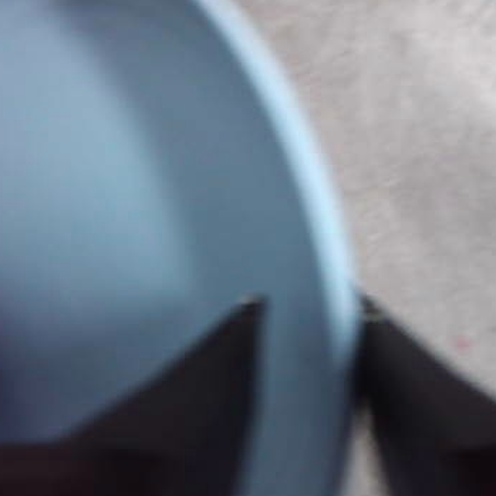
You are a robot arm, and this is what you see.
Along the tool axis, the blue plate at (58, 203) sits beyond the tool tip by 6.7 centimeters.
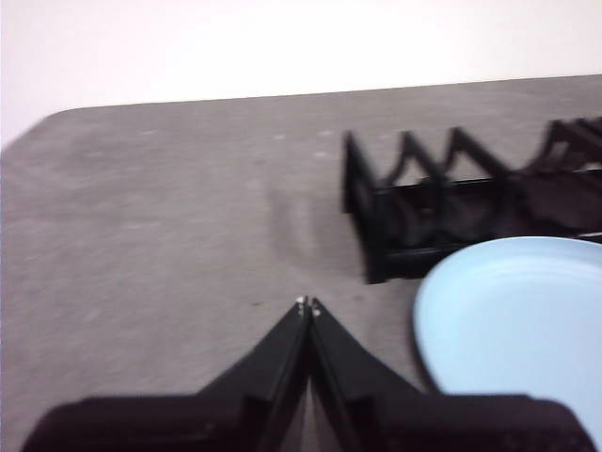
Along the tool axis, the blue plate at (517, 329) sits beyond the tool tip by 13.6 centimeters.
